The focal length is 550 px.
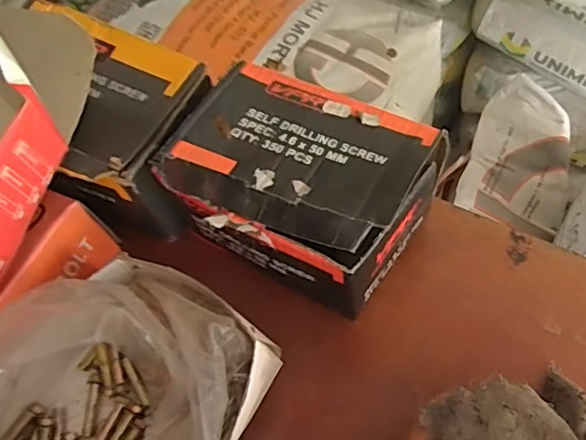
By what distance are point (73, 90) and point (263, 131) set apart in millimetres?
130

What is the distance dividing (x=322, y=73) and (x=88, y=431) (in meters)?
0.584

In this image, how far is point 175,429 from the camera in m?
0.360

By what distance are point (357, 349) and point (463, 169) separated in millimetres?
533

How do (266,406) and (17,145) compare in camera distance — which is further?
(266,406)

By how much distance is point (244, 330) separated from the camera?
379mm

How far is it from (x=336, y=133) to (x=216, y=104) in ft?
0.290

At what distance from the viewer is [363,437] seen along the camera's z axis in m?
0.387

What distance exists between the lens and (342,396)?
405mm

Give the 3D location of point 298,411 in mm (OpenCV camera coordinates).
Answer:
(5, 146, 405)

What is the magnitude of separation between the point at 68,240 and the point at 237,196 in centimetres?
14.5

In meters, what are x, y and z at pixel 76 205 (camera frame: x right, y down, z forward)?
(-0.150, -0.005, 0.443)

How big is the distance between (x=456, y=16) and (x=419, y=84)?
0.238 metres

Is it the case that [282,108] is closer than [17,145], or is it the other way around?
[17,145]

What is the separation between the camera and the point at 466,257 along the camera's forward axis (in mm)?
450

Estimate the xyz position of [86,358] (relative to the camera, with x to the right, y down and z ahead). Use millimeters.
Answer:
(-151, 108, 442)

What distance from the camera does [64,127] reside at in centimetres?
43.5

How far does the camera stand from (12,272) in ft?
1.361

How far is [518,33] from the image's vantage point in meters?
0.929

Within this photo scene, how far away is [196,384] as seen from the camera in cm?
35.3
